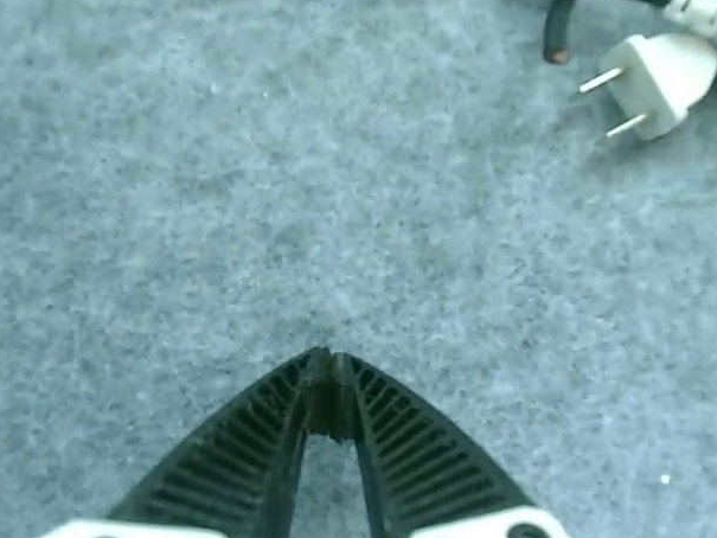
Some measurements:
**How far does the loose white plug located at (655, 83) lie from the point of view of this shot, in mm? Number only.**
125

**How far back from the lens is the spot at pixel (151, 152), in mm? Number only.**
135

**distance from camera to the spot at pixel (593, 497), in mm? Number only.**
126

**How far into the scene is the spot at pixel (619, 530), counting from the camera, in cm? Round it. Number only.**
13

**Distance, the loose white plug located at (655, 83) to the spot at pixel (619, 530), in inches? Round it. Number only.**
4

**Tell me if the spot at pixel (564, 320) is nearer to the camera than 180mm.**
yep

